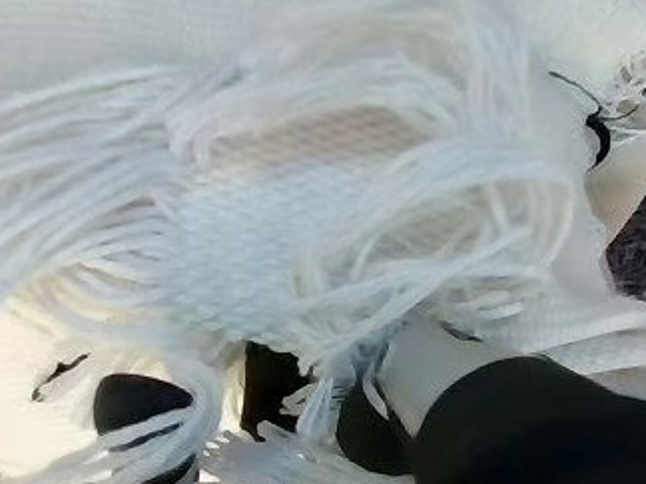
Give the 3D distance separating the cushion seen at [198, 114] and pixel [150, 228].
0.017 meters
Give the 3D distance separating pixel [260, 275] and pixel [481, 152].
0.034 meters
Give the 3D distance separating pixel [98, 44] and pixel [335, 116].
0.036 meters
